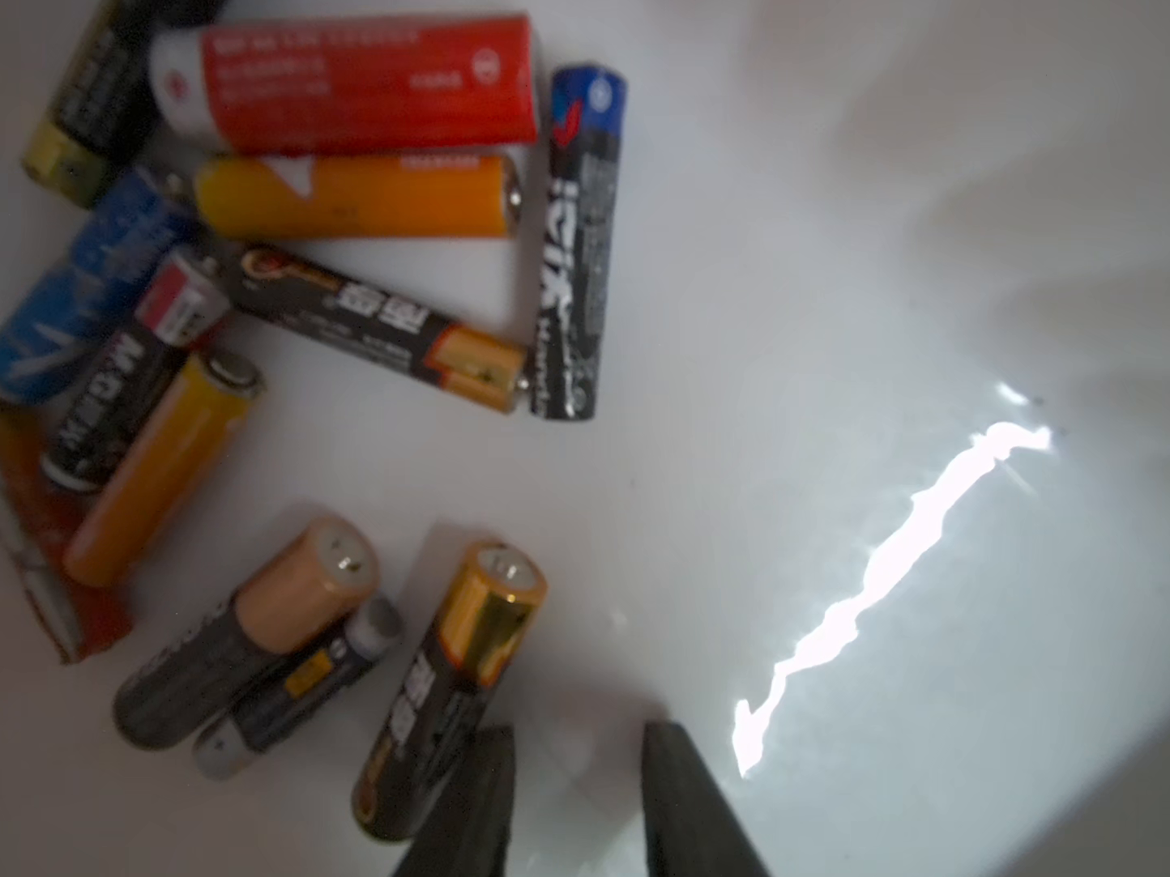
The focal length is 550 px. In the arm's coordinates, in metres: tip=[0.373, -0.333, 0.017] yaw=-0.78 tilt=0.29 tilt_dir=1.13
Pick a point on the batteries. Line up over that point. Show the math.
Batteries: pixel (369, 196)
Going straight down, the gripper lands at: (575, 729)
Offset right in the picture ≈ -0.028 m
Offset up in the picture ≈ 0.085 m
Picture right, in the arm's axes = (cos(yaw), sin(yaw)) = (cos(-0.78), sin(-0.78)) = (0.711, -0.703)
Picture up, in the arm's axes = (-sin(yaw), cos(yaw)) = (0.703, 0.711)
Move = offset right × picture right + offset up × picture up = -0.028 × (0.711, -0.703) + 0.085 × (0.703, 0.711) = (0.040, 0.080) m
Goal = tip + move = (0.373, -0.333) + (0.040, 0.080) = (0.413, -0.253) m
Length of the move = √(0.040² + 0.080²) = 0.089 m
Lined up before moving (within 0.02 m)? 0.089 ≥ 0.02, so no
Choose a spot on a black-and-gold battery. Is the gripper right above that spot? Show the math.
Black-and-gold battery: pixel (446, 689)
Going straight down, the gripper lands at: (575, 729)
Offset right in the picture ≈ -0.018 m
Offset up in the picture ≈ 0.018 m
Picture right, in the arm's axes = (cos(yaw), sin(yaw)) = (cos(-0.78), sin(-0.78)) = (0.711, -0.703)
Picture up, in the arm's axes = (-sin(yaw), cos(yaw)) = (0.703, 0.711)
Move = offset right × picture right + offset up × picture up = -0.018 × (0.711, -0.703) + 0.018 × (0.703, 0.711) = (0.000, 0.025) m
Goal = tip + move = (0.373, -0.333) + (0.000, 0.025) = (0.373, -0.308) m
Length of the move = √(0.000² + 0.025²) = 0.025 m
Lined up (within 0.02 m)? 0.025 ≥ 0.02, so no
